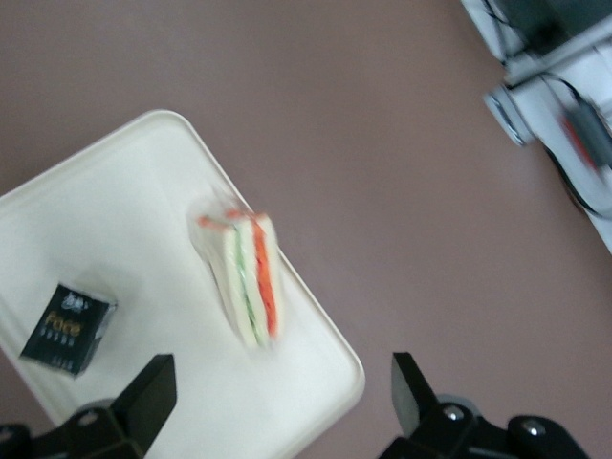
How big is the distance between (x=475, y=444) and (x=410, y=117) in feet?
1.373

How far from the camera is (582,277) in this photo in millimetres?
461

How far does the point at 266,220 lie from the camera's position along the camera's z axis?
0.355 m

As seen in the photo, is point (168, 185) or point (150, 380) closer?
point (150, 380)

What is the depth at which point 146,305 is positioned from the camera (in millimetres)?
372

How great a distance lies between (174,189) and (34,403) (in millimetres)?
242

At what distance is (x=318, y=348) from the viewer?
0.395m

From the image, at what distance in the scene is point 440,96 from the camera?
46.1cm

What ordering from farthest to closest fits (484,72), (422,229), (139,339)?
1. (484,72)
2. (422,229)
3. (139,339)

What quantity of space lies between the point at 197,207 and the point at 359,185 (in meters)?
0.183

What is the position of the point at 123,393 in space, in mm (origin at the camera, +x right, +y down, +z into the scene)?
(-56, 49, 110)

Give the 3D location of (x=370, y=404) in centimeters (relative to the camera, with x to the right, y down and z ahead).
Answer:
(6.5, 19.0, 39.7)

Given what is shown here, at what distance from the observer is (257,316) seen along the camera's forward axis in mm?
374

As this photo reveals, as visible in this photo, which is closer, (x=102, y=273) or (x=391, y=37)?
(x=102, y=273)

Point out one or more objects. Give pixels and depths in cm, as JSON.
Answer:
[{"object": "tray", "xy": [124, 220], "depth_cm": 37.9}]

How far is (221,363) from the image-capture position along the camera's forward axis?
377mm

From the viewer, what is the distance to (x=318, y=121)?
0.430 m

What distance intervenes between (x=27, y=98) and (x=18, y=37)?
6.8 cm
